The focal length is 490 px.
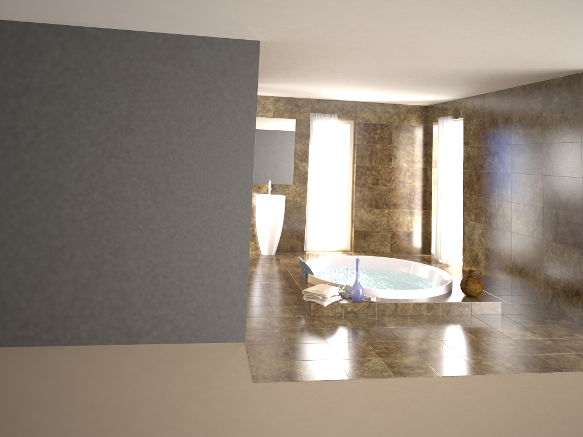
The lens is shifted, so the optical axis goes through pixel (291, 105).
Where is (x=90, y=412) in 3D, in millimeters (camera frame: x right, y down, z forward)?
(-1156, 1768, 2834)

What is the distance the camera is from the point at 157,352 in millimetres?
3717

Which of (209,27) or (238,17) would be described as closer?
(238,17)

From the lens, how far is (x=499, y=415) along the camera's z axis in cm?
300

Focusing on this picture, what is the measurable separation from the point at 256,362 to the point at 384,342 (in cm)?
114

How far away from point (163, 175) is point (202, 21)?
1.30 metres

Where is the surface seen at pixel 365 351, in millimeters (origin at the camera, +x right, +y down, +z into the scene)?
(588, 1953, 3896)

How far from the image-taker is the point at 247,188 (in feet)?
13.5

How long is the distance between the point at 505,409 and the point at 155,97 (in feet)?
10.8

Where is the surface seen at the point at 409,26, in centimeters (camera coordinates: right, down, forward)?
(86, -58, 361)

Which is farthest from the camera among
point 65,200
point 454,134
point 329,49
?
point 454,134

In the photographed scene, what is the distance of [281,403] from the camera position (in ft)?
9.95

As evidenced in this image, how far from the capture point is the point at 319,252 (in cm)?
796

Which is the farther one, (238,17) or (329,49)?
(329,49)

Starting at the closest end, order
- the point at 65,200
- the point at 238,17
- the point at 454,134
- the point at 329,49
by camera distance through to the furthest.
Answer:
the point at 238,17, the point at 65,200, the point at 329,49, the point at 454,134

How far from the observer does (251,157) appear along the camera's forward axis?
415 centimetres

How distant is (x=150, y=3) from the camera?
3312 millimetres

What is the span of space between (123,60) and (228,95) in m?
0.91

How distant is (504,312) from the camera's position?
510 centimetres

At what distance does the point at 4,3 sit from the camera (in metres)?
3.45

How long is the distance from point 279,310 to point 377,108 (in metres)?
4.35

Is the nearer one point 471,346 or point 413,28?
point 413,28

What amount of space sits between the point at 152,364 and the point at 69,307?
83 centimetres
